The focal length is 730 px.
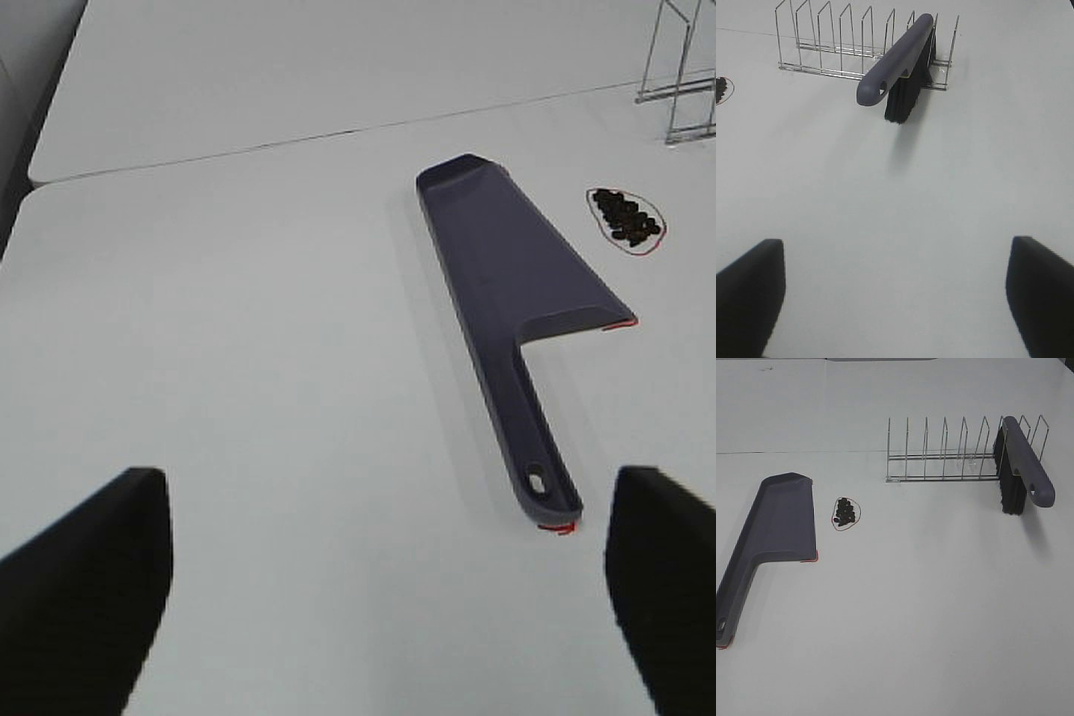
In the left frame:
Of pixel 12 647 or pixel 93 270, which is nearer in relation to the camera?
pixel 12 647

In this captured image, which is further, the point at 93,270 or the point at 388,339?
the point at 93,270

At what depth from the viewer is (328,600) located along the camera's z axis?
38.2 centimetres

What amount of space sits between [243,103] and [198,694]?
0.539 meters

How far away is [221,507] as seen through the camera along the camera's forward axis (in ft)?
1.398

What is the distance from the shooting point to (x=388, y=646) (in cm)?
36.2

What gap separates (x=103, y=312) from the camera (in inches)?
21.51

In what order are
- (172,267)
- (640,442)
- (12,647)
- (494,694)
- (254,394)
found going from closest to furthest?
1. (12,647)
2. (494,694)
3. (640,442)
4. (254,394)
5. (172,267)

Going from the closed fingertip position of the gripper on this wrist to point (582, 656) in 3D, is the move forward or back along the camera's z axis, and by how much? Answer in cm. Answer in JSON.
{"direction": "forward", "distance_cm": 22.4}

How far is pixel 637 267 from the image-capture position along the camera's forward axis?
50.2 cm

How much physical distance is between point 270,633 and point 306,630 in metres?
0.018

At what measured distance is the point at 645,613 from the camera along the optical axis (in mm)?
107

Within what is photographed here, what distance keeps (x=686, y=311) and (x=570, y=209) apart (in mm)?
126

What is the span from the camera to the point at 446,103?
0.669 m

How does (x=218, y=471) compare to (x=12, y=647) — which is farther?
(x=218, y=471)

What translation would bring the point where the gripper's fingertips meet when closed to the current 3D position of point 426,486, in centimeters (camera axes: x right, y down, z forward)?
(3.3, 4.6, 29.4)

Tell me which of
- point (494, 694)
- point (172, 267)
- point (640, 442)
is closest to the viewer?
point (494, 694)

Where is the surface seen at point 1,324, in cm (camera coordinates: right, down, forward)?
(-25.9, -2.5, 55.3)

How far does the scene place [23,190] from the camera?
782mm

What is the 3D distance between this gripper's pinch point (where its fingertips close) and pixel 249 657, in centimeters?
28.0

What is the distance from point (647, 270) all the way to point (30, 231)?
0.489 metres

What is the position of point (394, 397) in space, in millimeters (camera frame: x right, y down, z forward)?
(23, 25, 460)

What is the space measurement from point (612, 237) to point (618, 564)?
449 millimetres

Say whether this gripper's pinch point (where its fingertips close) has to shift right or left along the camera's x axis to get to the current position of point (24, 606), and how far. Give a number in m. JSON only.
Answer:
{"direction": "left", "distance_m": 0.040}

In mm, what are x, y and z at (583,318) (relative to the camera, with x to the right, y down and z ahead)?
(148, -26, 478)

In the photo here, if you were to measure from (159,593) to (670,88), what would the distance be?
663 millimetres

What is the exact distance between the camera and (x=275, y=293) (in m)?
0.536
